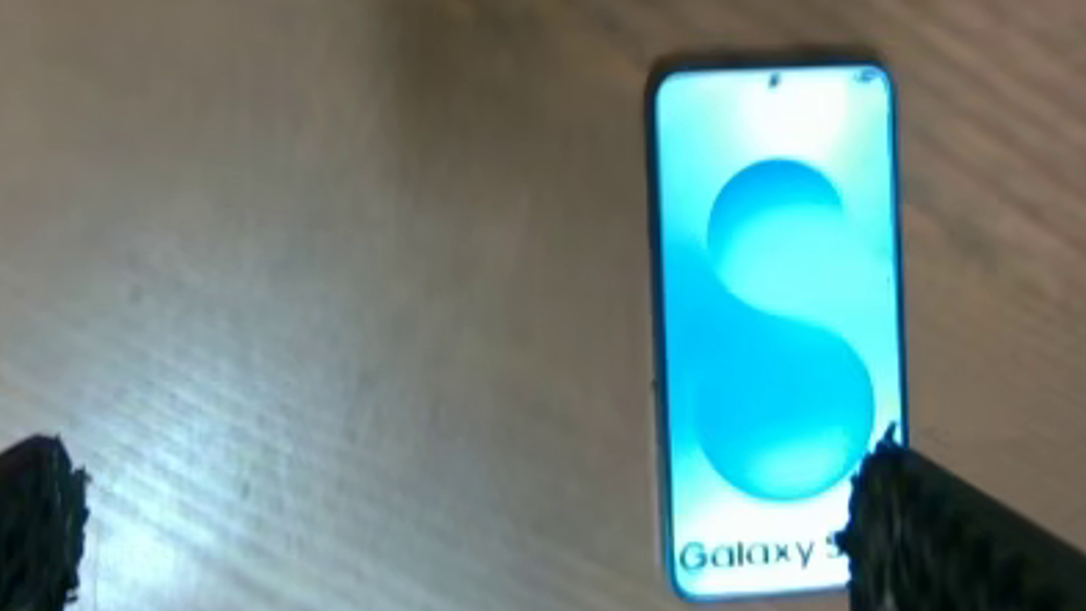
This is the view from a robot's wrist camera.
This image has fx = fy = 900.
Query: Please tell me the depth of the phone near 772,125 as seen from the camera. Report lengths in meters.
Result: Approximately 0.263 m.
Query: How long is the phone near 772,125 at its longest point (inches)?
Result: It's about 6.2 in long.
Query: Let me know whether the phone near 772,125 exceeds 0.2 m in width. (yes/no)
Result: No.
